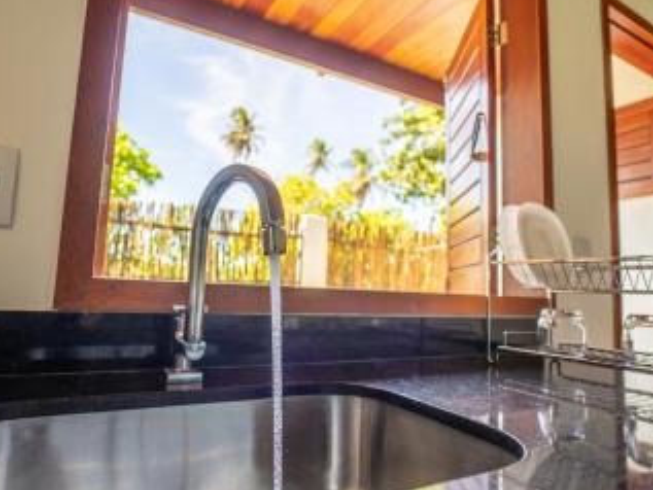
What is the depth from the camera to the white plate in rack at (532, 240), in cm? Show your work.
Opposite edges: (536, 202), (536, 289)
Actual size across the line of sight ≈ 21.1 cm
Size in the image = 289 - 202 = 87 px
Focal length ≈ 440 px
Depth = focal length × actual size / size in the image = 440 × 21.1 / 87 = 106.7 cm
